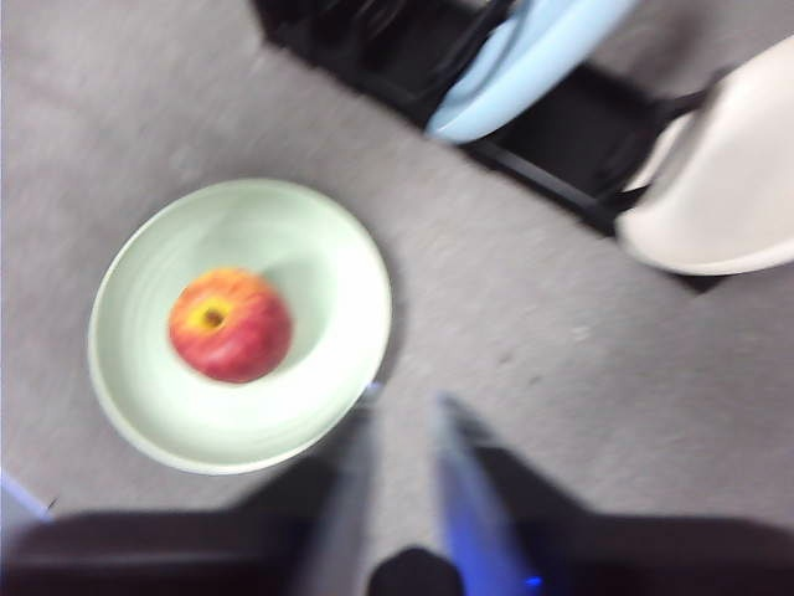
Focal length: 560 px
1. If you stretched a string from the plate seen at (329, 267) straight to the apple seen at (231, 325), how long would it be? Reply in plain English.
The distance separating the plate and the apple is roughly 3.9 inches.
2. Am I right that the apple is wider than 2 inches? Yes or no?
yes
